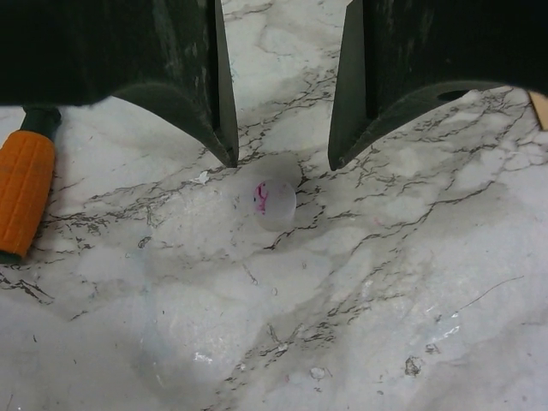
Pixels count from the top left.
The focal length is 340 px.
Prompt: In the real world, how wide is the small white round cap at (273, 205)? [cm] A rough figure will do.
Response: 2 cm

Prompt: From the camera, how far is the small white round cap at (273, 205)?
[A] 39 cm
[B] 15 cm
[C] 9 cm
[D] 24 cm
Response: [B] 15 cm

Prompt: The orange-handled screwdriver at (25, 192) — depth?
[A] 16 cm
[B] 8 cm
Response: [A] 16 cm

